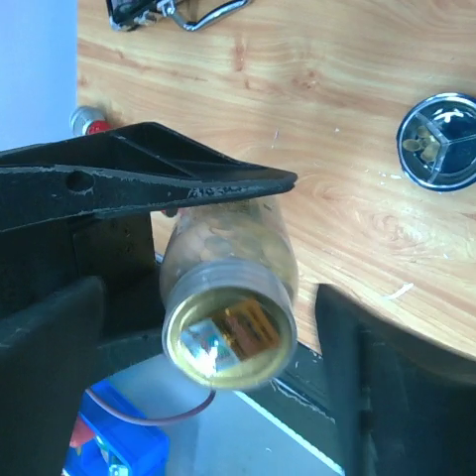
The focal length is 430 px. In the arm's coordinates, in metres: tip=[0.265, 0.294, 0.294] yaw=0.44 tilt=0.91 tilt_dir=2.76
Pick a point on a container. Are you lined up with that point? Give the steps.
Container: pixel (229, 268)
Going straight down, the gripper lands at: (435, 193)
Offset right in the image ≈ 0.020 m, after correcting for the viewing angle (in raw pixels, the point is left of the landing spot)
Offset up in the image ≈ 0.015 m, after correcting for the viewing angle (in raw pixels, the point is below the landing spot)
Image right, in the arm's axes = (cos(yaw), sin(yaw)) = (cos(0.44), sin(0.44)) = (0.905, 0.426)
Image up, in the arm's axes = (-sin(yaw), cos(yaw)) = (-0.426, 0.905)
Move = offset right × image right + offset up × image up = 0.020 × (0.905, 0.426) + 0.015 × (-0.426, 0.905) = (0.012, 0.022) m
Goal = tip + move = (0.265, 0.294) + (0.012, 0.022) = (0.277, 0.316) m
Distance to move = √(0.012² + 0.022²) = 0.025 m
Lined up (within 0.02 m)? 0.025 ≥ 0.02, so no
